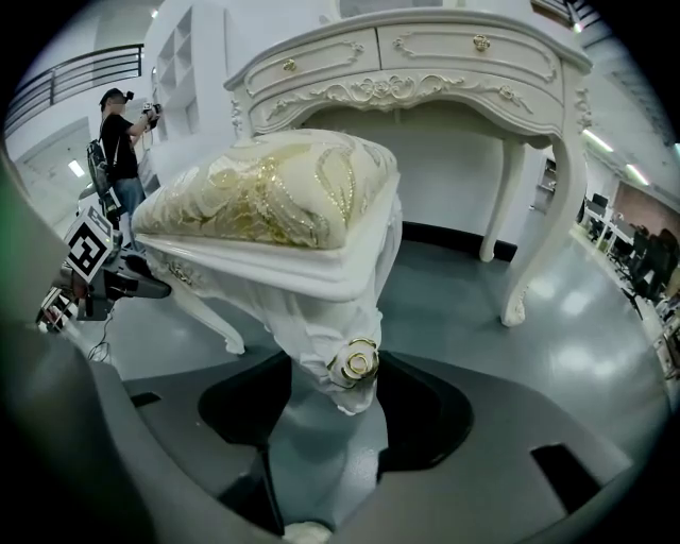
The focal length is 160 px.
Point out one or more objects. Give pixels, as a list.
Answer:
- white dressing table [425,65]
- person [123,138]

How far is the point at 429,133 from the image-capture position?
347 mm
